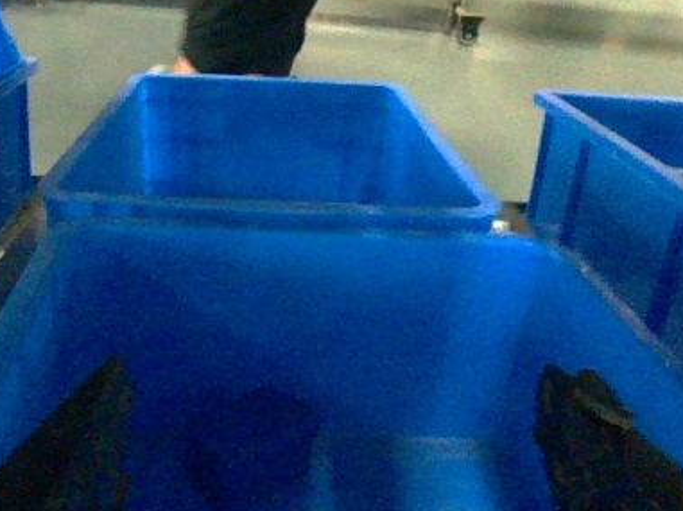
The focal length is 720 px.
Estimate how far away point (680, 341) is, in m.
0.582
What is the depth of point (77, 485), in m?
0.077
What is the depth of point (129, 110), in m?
0.779
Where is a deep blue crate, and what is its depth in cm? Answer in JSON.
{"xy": [328, 155], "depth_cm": 88.7}
